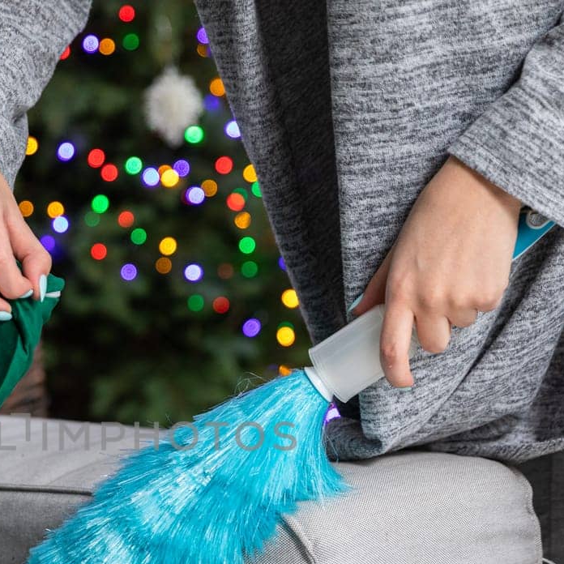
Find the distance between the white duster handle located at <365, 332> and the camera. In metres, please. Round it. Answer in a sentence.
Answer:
The depth at the white duster handle located at <365, 332> is 1.02 meters.
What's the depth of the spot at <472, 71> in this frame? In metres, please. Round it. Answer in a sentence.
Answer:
From where the picture was taken, the spot at <472, 71> is about 1.02 meters away.
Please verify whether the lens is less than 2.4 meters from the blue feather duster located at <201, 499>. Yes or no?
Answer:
Yes.
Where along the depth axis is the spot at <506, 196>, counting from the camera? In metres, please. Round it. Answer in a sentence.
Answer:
The spot at <506, 196> sits 0.97 meters from the camera.
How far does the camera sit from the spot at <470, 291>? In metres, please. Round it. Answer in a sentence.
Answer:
The spot at <470, 291> lies at roughly 0.97 meters from the camera.
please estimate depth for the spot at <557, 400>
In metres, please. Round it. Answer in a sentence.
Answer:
The camera is separated from the spot at <557, 400> by 1.12 meters.
